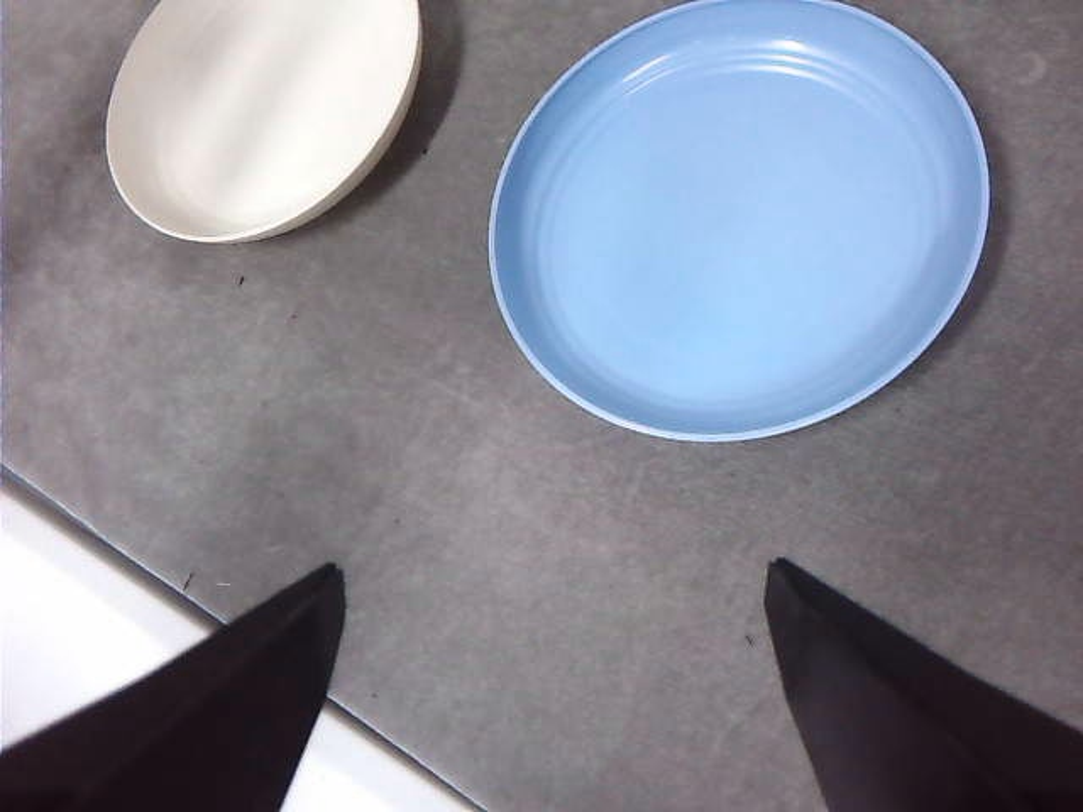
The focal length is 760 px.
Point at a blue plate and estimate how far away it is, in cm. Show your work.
Position in the image: (742, 202)
Edges: (491, 219), (985, 219)
Size in the image = 985 - 491 = 494 px
Physical size ≈ 19.9 cm
Depth = focal length × physical size / size in the image = 760 × 19.9 / 494 = 30.6 cm
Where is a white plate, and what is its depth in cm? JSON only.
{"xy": [254, 109], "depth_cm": 43.5}
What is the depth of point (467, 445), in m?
0.347
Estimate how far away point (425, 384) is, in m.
0.361
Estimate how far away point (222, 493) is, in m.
0.380
